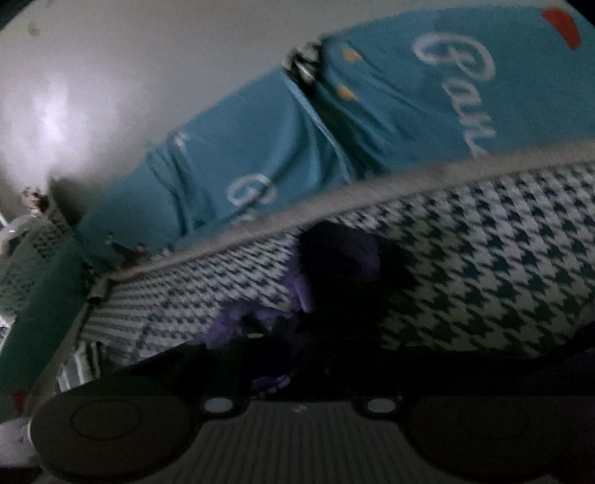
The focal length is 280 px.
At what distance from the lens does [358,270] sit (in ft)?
0.55

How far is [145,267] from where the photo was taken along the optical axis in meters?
0.46

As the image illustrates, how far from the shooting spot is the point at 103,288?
20.18 inches

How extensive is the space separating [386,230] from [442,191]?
7.0cm

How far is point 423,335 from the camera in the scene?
0.539 ft

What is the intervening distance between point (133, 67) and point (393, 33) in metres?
0.42

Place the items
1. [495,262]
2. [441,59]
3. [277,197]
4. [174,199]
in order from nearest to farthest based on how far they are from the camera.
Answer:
[495,262] → [441,59] → [277,197] → [174,199]

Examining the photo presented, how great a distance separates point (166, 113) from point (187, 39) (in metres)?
0.14

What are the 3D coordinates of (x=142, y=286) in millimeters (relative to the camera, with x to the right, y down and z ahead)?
(-288, 49, 446)

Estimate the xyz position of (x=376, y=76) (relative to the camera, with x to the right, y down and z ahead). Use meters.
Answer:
(0.074, -0.180, 0.225)

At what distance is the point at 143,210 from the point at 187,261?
147 mm

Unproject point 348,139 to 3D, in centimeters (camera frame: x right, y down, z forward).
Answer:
(4.9, -12.3, 26.4)

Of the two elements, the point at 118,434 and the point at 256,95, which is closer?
the point at 118,434

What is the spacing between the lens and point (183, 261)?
405 millimetres

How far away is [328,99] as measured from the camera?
0.822 feet

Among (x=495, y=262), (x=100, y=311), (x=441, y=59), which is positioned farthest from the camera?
(x=100, y=311)

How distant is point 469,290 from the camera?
164mm

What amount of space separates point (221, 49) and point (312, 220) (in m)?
0.29

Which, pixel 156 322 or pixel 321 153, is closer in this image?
pixel 321 153

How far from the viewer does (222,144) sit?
32.4 centimetres

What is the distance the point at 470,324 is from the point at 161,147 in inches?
17.43

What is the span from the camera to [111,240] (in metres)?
0.52

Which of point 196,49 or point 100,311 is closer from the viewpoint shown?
point 196,49
